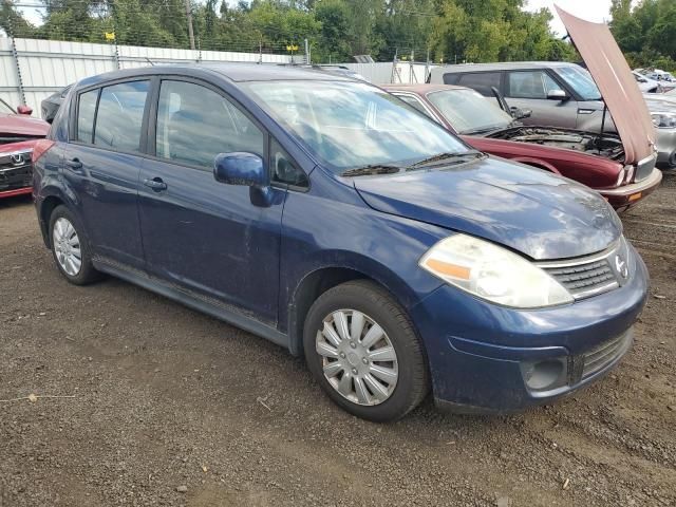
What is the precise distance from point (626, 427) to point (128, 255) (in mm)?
3215

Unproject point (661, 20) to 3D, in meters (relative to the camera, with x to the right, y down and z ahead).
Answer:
(28.93, -20.81, 50.28)

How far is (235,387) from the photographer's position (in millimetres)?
3125

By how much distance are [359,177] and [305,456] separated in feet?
4.46

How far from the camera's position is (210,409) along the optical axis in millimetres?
2908

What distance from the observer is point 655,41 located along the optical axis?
167 feet

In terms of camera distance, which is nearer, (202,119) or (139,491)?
(139,491)

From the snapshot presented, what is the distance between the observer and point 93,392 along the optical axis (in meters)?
3.08

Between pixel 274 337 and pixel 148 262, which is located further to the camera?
pixel 148 262

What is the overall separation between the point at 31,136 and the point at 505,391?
7.55 m

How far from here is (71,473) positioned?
2.44 m

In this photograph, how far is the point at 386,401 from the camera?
2652 mm

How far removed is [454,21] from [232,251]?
111 ft

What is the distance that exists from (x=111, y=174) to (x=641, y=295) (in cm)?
331

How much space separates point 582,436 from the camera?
2.66 meters

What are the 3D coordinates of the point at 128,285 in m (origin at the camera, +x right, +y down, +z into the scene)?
(-1.74, 0.27, 4.67)

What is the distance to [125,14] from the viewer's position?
41.2 metres

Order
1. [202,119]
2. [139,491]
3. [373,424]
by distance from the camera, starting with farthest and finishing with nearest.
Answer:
[202,119] → [373,424] → [139,491]

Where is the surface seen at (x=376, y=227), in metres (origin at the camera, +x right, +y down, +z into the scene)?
(0.18, -0.12, 2.57)

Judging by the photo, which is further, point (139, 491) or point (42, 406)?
point (42, 406)

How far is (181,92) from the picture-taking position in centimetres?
352

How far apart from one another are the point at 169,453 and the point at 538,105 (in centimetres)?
838

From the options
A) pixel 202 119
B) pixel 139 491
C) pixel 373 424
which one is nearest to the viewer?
pixel 139 491
